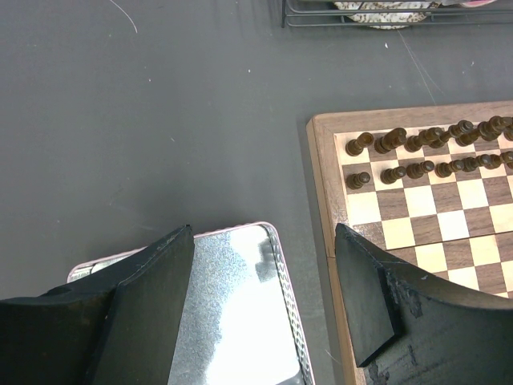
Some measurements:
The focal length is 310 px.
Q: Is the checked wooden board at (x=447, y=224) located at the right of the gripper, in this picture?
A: Yes.
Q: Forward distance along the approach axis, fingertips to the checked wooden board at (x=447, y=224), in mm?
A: 98 millimetres.
